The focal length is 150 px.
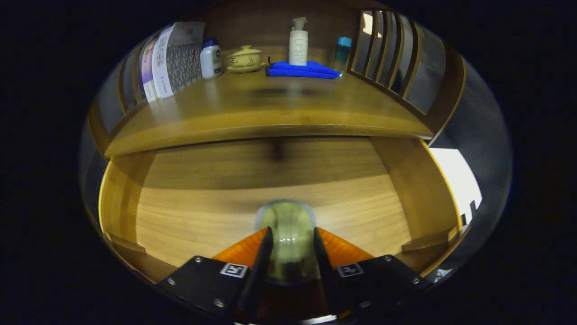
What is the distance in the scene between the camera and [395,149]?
0.216m

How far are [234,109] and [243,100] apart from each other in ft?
0.076

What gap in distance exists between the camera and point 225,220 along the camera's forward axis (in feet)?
0.554

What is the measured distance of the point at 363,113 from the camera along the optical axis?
5.72 inches

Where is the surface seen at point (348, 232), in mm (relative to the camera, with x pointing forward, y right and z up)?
(170, 75, -98)

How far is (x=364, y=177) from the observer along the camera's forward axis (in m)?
0.228

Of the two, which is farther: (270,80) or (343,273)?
(270,80)

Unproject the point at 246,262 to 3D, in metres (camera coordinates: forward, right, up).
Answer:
(0.076, -0.031, -0.072)

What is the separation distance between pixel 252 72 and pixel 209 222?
33.1cm

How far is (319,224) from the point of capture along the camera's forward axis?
176mm

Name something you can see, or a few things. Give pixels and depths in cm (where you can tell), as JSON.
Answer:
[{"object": "blue cap", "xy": [210, 43]}, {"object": "wooden drawer", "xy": [180, 216], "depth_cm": 16.2}, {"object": "countertop", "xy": [253, 113], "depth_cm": 12.6}, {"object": "saucer", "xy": [245, 70], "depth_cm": 23.0}, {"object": "slatted wooden rail", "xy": [390, 58]}, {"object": "white pump bottle", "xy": [298, 43]}]

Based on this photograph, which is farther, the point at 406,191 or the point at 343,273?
the point at 406,191

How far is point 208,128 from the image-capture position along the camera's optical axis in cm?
11.0

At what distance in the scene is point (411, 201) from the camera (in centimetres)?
17.5

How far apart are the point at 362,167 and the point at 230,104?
0.232m

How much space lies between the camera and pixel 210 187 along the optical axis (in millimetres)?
197

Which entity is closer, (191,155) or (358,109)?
(358,109)

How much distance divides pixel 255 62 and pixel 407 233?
466 mm
